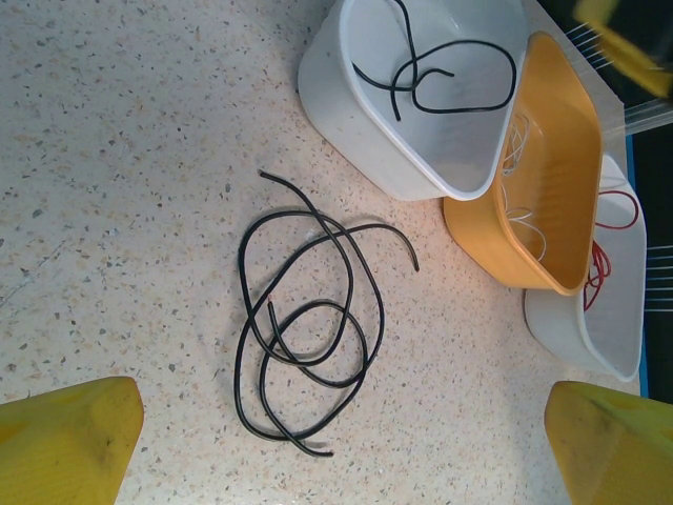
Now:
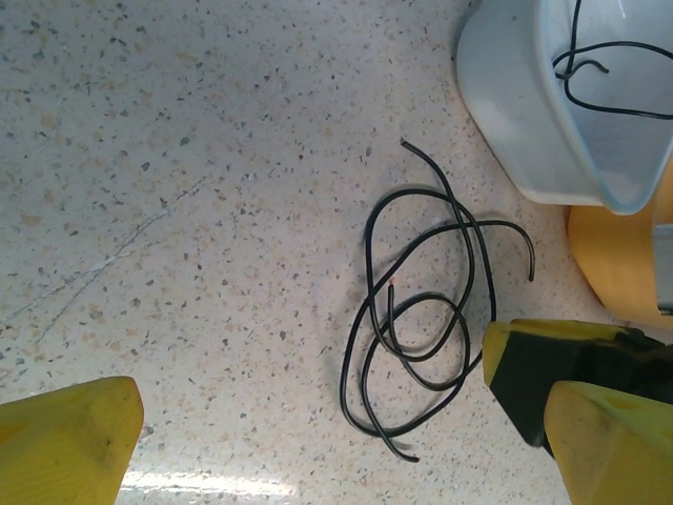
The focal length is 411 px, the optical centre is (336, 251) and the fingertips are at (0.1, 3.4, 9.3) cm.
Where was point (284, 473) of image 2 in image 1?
[198, 494]
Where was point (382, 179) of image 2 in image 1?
[246, 209]
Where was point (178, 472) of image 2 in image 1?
out of view
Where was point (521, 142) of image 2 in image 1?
[367, 154]
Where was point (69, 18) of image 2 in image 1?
out of view
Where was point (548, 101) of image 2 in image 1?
[371, 120]
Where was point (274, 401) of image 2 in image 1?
[175, 429]
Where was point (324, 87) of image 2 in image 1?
[172, 140]
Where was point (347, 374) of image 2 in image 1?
[241, 391]
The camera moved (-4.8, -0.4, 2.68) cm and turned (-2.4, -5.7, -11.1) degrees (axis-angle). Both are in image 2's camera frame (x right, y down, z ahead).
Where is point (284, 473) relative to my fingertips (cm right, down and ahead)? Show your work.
Match in image 1: (198, 494)
Lens distortion: small
Without the rotation = (198, 494) rotated by (2.4, 5.7, 11.1) degrees = (205, 439)
Disparity in x = 205 - 284 = -79 px
Pixels from centre = 205 - 336 = -131 px
Depth = (focal length * move right - pixels from centre * move ahead) / disparity = (411 * (-4.8) - (-131) * 2.68) / (-79) = (-1972.8 - (-351.08)) / (-79) = -1621.72 / (-79) = 20.5 cm
Right of the camera = (x - centre x) * depth / focal length = (284 - 336) * 20.5 / 411 = -2.6 cm
Down from the camera = (y - centre y) * depth / focal length = (473 - 251) * 20.5 / 411 = 11.1 cm
Offset = (right, down, depth) - fingertips = (-2.6, 11.1, 20.5) - (0.1, 3.4, 9.3) = (-2.7, 7.7, 11.2) cm
Between the fingers? no
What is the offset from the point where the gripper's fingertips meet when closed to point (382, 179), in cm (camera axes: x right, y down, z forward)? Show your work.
Match in image 1: (246, 209)
Lens distortion: small
Without the rotation = (246, 209) rotated by (2.4, 5.7, 11.1) degrees = (299, 180)
Disparity in x = 299 - 382 = -83 px
Pixels from centre = 299 - 336 = -37 px
Depth = (focal length * move right - pixels from centre * move ahead) / disparity = (411 * (-4.8) - (-37) * 2.68) / (-83) = (-1972.8 - (-99.16)) / (-83) = -1873.64 / (-83) = 22.6 cm
Right of the camera = (x - centre x) * depth / focal length = (382 - 336) * 22.6 / 411 = 2.5 cm
Down from the camera = (y - centre y) * depth / focal length = (179 - 251) * 22.6 / 411 = -4.0 cm
Offset = (right, down, depth) - fingertips = (2.5, -4.0, 22.6) - (0.1, 3.4, 9.3) = (2.4, -7.4, 13.3) cm
Between the fingers? no
